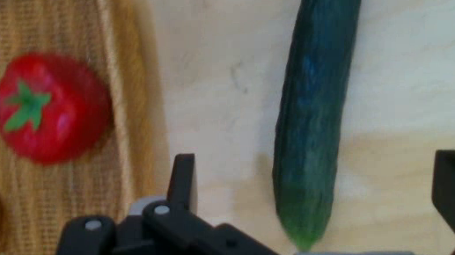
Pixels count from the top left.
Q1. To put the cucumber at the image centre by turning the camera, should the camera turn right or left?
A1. Right

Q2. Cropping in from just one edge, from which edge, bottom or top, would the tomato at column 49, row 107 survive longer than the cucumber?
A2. Top

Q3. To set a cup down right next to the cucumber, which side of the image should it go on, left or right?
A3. Right

